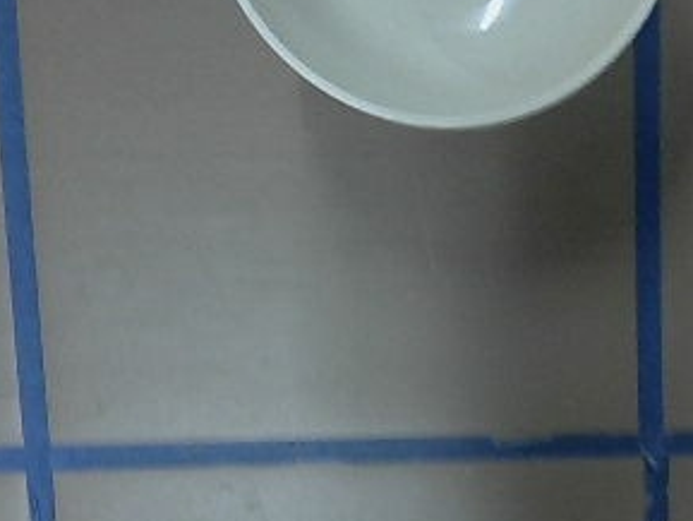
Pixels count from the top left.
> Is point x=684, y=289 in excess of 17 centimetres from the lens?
yes
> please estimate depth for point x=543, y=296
It's about 39.7 centimetres away.
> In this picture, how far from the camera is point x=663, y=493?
Point x=663, y=493 sits about 39.9 centimetres away.
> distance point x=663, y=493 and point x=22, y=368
About 23.7 centimetres.
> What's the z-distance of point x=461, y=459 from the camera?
40.4 centimetres, roughly.
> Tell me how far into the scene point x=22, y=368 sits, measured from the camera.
The camera is 41.5 centimetres from point x=22, y=368.
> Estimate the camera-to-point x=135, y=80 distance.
40.4 centimetres.
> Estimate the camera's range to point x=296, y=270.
Roughly 40.4 centimetres.
